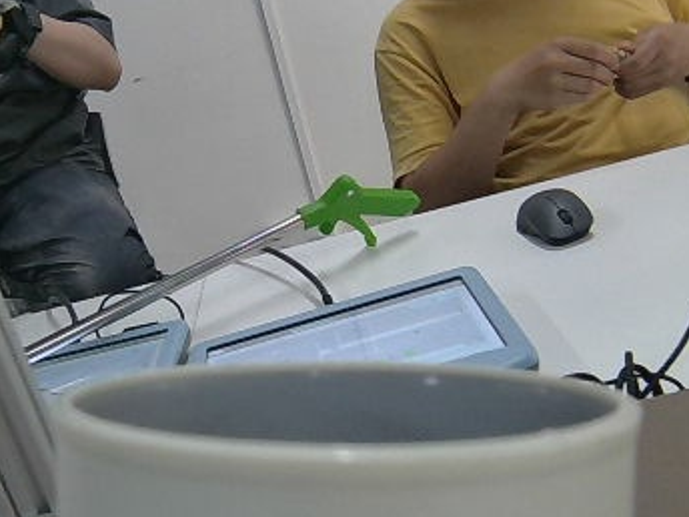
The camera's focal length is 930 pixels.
Is it the point at x=447, y=327 or the point at x=343, y=281 that's closer to the camera? It's the point at x=447, y=327.
how far away is the point at x=447, y=327 from the point at x=505, y=329 They're about 6.1 cm apart.
Which of the two, the point at x=505, y=329 or the point at x=5, y=151, is further from the camera? My answer is the point at x=5, y=151.
Which is nearer in depth, the point at x=247, y=343 or the point at x=113, y=265? The point at x=247, y=343 sits closer.
How far is the point at x=423, y=269 located from the point at x=5, y=151? Straight line: 78.1 cm.
So how far away from us is the point at x=423, y=269 in this picture? I'd say 103.8 cm.
